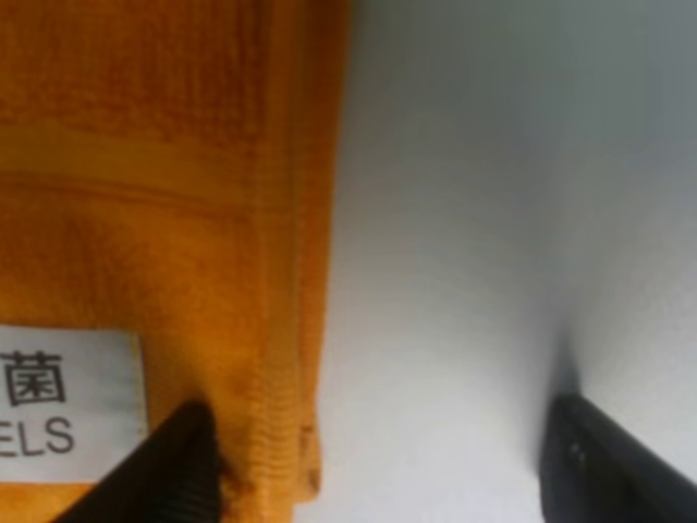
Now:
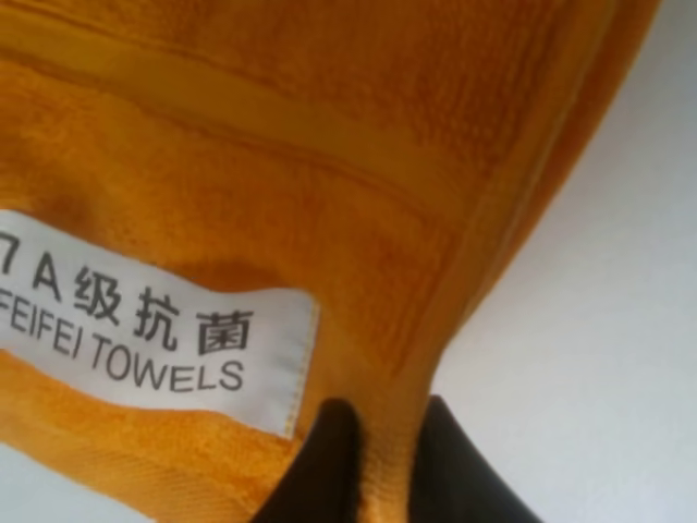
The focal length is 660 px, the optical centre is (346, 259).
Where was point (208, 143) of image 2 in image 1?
out of view
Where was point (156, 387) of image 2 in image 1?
out of view
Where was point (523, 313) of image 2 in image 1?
[379, 339]
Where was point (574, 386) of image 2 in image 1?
[451, 412]
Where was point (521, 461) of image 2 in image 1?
[410, 503]
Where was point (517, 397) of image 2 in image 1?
[392, 434]
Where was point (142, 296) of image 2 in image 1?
out of view
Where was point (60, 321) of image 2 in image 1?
out of view
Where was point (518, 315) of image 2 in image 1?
[374, 342]
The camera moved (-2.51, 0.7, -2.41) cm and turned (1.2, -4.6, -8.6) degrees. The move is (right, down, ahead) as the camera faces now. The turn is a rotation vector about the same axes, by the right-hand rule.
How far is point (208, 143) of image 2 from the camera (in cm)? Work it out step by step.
In image 1: out of view, so can't triangulate
Estimated depth ≈ 13.5 cm
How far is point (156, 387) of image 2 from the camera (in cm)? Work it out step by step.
In image 1: out of view, so can't triangulate
Estimated depth ≈ 14.5 cm
